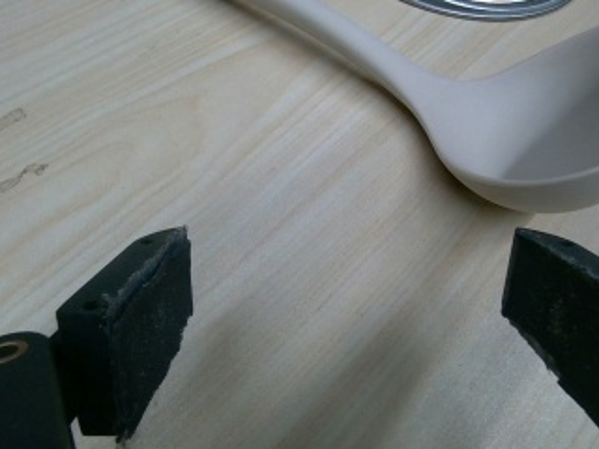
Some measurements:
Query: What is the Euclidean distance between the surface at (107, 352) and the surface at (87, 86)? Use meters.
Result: 0.131 meters.
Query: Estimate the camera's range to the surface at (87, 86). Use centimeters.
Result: 15.9 centimeters.
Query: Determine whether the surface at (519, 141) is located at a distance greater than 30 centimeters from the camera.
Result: No.
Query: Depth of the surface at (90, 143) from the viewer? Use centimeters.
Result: 14.7 centimeters.
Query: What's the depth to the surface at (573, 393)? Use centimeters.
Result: 7.5 centimeters.
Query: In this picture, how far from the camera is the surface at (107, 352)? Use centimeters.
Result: 6.4 centimeters.
